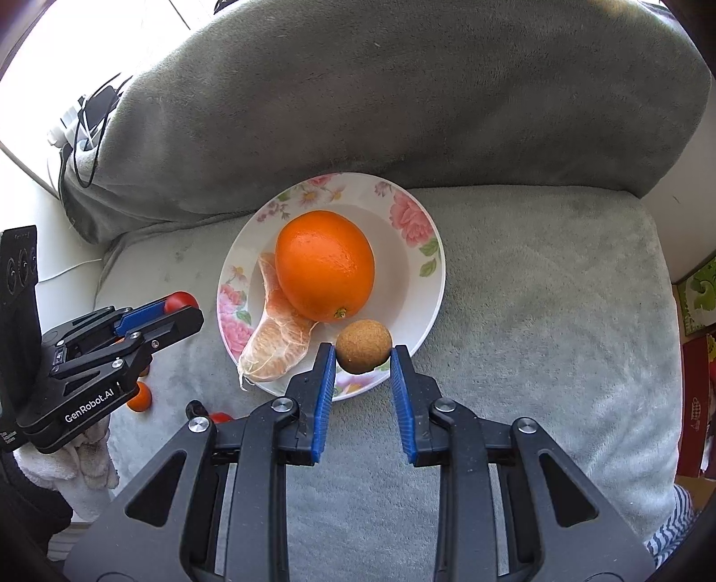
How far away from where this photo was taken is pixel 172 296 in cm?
15.2

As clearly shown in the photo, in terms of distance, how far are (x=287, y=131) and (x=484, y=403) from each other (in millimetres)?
236

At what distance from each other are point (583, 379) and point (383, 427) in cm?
14.5

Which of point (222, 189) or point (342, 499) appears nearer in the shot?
point (342, 499)

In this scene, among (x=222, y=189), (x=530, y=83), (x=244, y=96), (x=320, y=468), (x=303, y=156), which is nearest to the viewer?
(x=530, y=83)

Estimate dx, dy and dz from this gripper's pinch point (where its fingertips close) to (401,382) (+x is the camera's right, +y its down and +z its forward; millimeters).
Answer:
(14, -1, -35)

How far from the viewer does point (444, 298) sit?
188 mm

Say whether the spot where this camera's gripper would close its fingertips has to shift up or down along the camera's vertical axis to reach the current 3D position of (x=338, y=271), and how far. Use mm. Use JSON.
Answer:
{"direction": "up", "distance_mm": 43}

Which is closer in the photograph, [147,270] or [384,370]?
[384,370]

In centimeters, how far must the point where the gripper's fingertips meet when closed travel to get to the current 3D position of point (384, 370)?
3.1

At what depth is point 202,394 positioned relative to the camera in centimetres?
21.3

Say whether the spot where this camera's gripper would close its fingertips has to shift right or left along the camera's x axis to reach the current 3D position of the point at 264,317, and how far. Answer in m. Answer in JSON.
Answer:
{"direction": "left", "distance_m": 0.063}

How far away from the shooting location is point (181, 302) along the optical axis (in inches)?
5.98

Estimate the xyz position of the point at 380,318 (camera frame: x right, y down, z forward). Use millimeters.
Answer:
(14, 24, 185)

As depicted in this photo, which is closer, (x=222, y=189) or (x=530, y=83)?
(x=530, y=83)

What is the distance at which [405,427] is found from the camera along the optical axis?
0.076 m

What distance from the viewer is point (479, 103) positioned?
138 mm

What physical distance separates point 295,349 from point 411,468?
0.111m

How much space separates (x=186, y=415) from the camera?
0.193m

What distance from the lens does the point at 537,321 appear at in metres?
0.162

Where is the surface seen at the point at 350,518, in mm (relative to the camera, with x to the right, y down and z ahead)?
(-7, 166, 141)

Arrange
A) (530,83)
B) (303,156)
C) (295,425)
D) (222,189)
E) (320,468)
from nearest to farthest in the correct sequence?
(295,425) → (530,83) → (320,468) → (303,156) → (222,189)

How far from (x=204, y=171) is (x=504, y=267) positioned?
260 mm

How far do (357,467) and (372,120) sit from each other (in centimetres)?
23.9

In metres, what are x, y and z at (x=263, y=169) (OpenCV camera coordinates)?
(-0.085, -0.099, 0.218)

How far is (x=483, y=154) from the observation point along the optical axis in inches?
7.16

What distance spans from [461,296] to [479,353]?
0.140 ft
